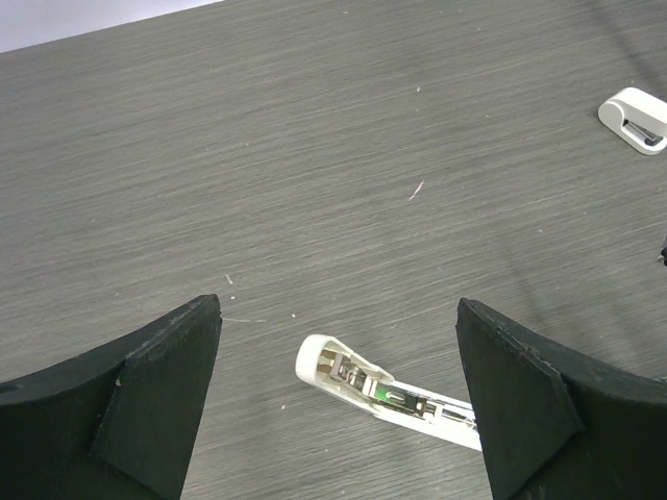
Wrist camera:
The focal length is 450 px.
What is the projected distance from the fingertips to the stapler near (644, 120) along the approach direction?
261mm

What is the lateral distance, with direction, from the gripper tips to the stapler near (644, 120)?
right 270mm

